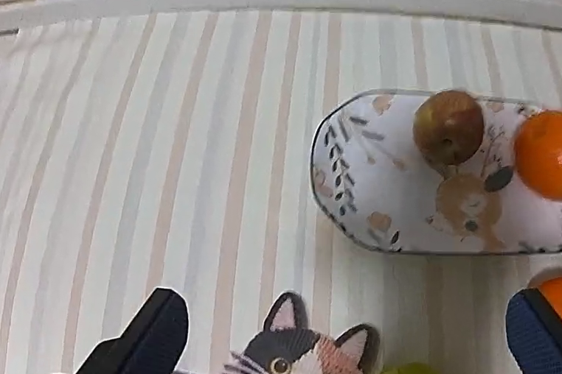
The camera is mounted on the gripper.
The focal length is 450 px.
<question>Suppose a robot must pull the brownish apple, not push it, so it lines up with the image centre. Which side of the brownish apple should the gripper hold, right or left?
[A] left
[B] right</question>
<answer>A</answer>
<question>If tape were laid horizontally from the left edge of the picture, which would it reach only using more tape, the brownish apple or the large orange near (555, 153)?
[A] the brownish apple
[B] the large orange</question>
<answer>B</answer>
